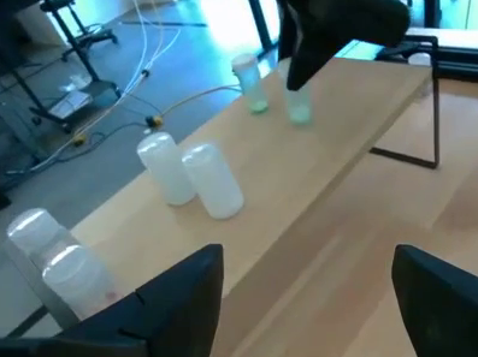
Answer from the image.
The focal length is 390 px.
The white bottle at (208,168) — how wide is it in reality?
0.031 m or so.
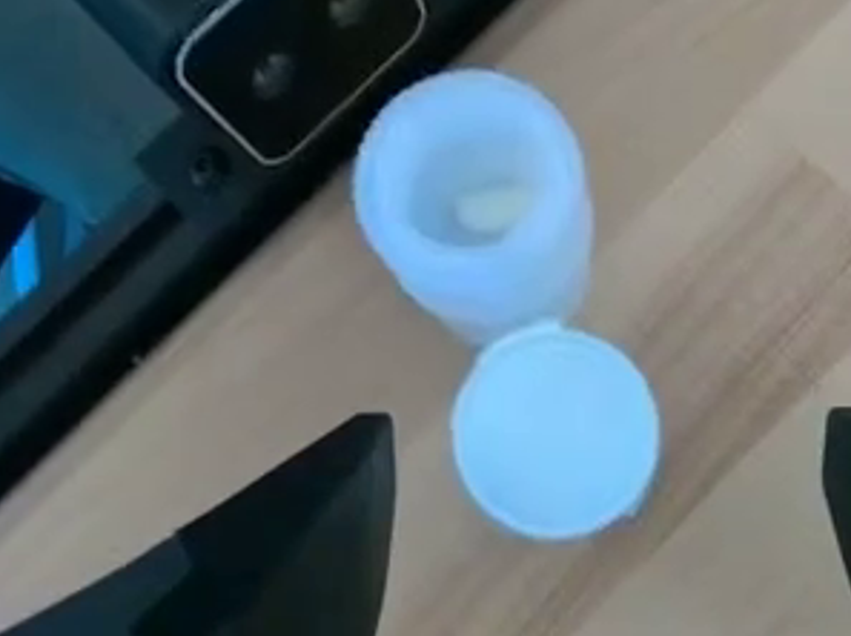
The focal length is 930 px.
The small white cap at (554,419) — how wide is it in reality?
0.026 m or so.
